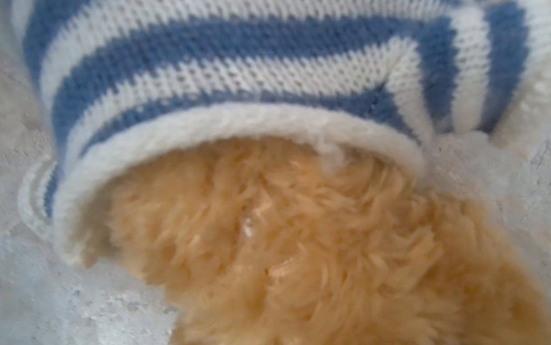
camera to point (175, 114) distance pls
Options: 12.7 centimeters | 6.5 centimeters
6.5 centimeters
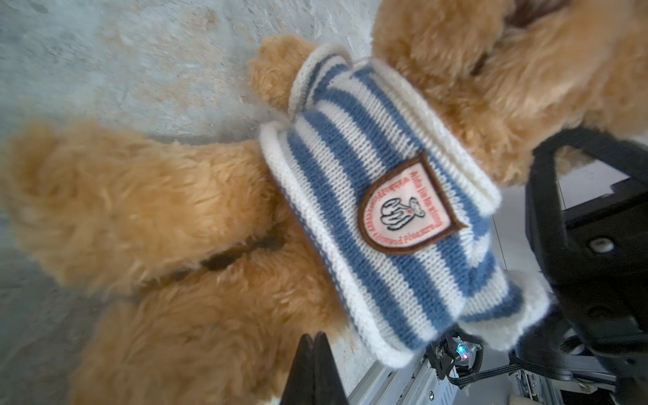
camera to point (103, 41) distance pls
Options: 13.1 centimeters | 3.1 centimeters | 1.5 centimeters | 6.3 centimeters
13.1 centimeters
